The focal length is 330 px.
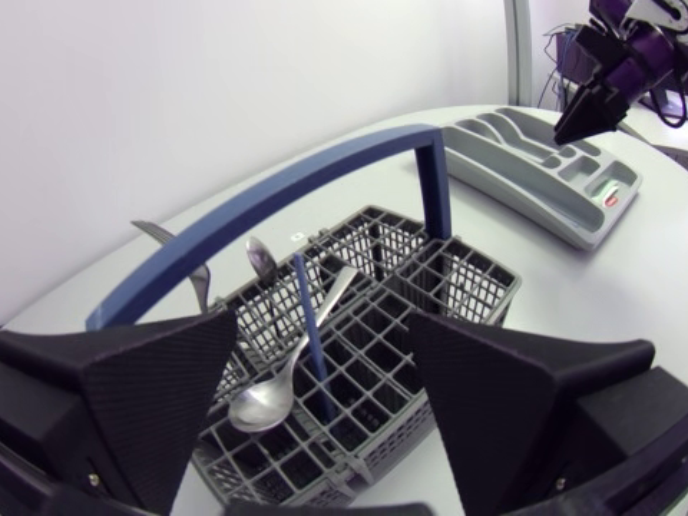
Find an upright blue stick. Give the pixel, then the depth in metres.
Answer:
(308,324), 0.165 metres

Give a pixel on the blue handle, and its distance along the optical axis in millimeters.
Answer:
(313, 174), 131 millimeters

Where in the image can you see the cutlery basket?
[470,293]

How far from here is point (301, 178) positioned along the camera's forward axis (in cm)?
12.9

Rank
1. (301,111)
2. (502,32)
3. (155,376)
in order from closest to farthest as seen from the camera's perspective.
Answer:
1. (155,376)
2. (301,111)
3. (502,32)

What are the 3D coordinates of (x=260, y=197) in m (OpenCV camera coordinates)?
(-0.033, -0.024, 0.123)

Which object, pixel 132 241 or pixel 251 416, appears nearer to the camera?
pixel 251 416

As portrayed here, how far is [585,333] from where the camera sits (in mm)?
262

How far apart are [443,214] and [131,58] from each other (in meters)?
0.580

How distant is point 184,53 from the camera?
461 mm

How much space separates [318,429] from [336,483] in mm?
31

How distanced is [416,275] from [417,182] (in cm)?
35.1

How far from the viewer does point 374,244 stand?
9.59 inches

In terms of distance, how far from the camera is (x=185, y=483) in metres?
0.218

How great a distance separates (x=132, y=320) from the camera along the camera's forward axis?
0.344ft

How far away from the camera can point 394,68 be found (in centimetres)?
75.2

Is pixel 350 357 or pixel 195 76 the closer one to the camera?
pixel 350 357

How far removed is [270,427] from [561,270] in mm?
359

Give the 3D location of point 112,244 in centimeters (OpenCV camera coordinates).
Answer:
(-47.2, -1.9, 54.4)

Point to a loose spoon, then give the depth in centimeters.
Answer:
(264, 407), 14.3 centimeters

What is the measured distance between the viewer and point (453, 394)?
7.8 cm

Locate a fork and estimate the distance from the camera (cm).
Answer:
(201, 284), 18.1 cm
